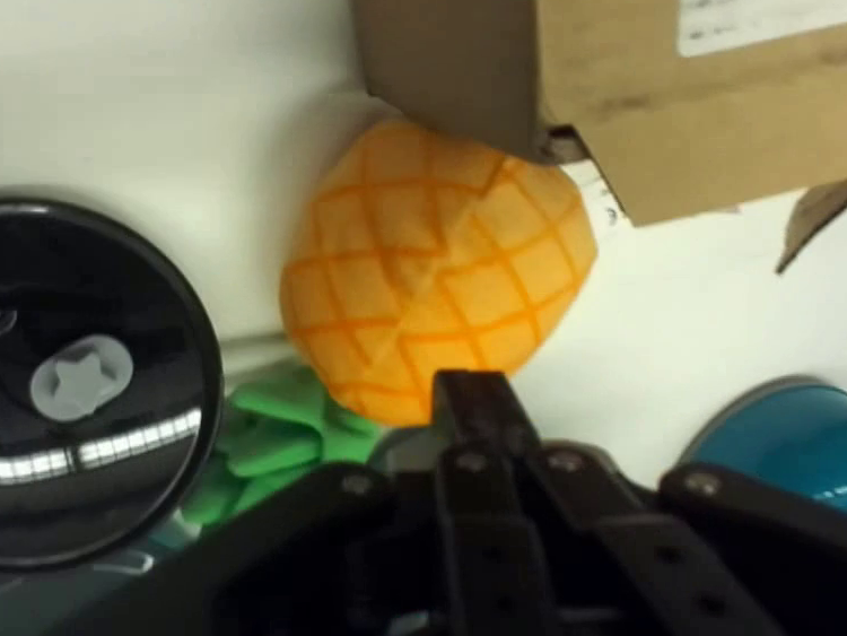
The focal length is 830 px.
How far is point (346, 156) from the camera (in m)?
0.25
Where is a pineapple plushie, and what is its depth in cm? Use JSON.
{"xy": [443, 247], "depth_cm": 22.6}
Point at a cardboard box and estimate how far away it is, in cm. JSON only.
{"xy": [539, 46], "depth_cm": 16.3}
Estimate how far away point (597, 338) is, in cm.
35.4
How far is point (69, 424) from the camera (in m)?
0.26
